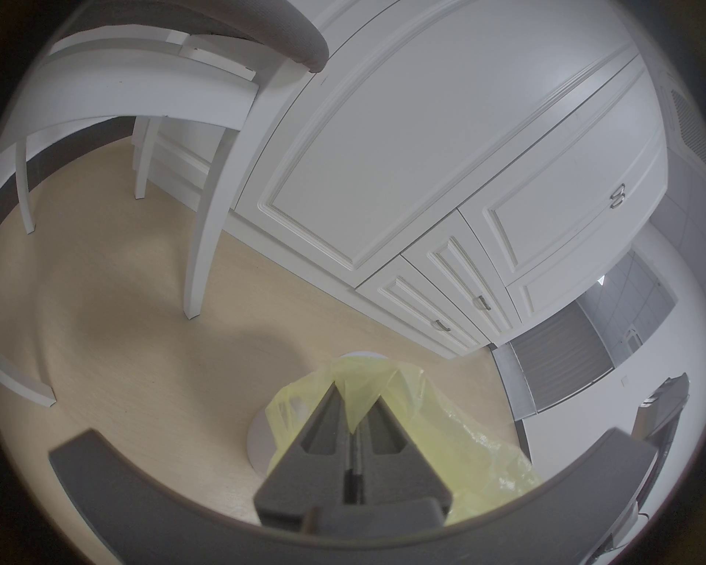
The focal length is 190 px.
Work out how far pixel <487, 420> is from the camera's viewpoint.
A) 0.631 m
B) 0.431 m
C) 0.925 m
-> C
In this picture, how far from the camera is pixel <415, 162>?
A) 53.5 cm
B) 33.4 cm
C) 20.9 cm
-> B
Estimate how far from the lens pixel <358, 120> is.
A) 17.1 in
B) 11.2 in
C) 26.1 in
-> B
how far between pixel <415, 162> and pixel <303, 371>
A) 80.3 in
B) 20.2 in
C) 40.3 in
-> B
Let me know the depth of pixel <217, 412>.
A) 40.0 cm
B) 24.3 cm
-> B
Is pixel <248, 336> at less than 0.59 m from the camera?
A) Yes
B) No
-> A
